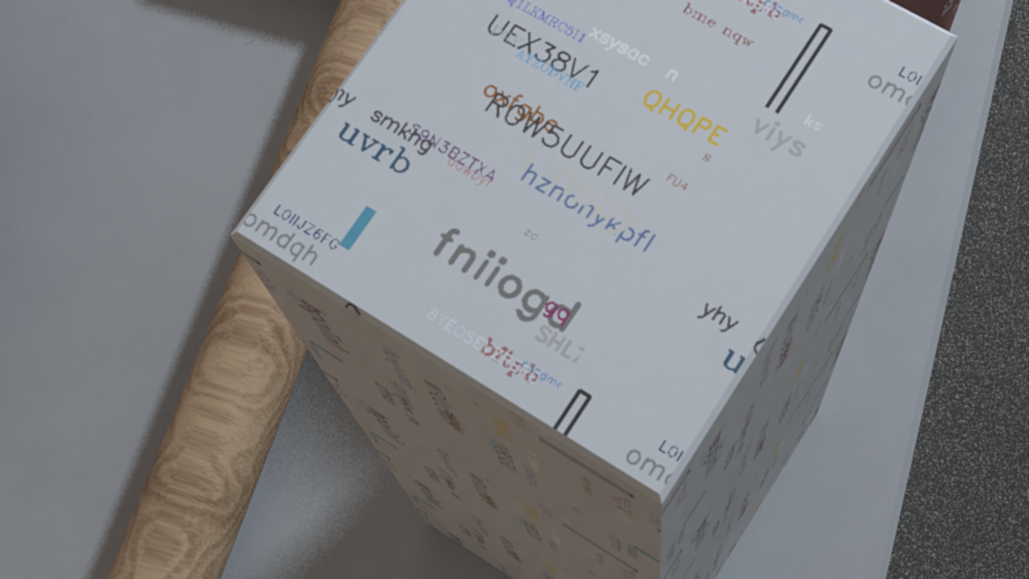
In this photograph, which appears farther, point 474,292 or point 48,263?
point 48,263

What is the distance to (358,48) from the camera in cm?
42.2

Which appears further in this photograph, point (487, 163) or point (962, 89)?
point (962, 89)

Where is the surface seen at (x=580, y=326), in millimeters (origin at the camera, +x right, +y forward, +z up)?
(8, 210, -5)

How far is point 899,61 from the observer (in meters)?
0.218

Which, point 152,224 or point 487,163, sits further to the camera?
point 152,224

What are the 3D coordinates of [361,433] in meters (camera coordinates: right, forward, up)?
(-0.038, 0.417, -0.036)

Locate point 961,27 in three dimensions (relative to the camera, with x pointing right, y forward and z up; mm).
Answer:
(117, 439, 68)

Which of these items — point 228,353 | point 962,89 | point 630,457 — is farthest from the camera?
point 962,89

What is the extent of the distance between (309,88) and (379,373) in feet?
0.631

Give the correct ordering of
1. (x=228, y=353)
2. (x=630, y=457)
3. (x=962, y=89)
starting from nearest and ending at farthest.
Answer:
(x=630, y=457) → (x=228, y=353) → (x=962, y=89)

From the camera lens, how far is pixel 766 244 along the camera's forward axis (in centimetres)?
21.2

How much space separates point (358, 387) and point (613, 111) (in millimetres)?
75

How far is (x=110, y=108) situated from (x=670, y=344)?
280 millimetres

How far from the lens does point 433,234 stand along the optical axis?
0.707ft

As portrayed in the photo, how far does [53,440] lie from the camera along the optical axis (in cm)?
42.2

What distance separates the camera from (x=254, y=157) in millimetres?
443

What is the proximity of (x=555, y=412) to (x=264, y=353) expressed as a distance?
20.4 centimetres

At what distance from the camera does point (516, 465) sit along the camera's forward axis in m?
0.244

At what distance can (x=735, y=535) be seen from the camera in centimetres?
37.8

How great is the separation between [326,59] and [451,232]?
218mm

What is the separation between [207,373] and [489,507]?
11.5 cm

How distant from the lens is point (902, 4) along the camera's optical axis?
0.350 metres
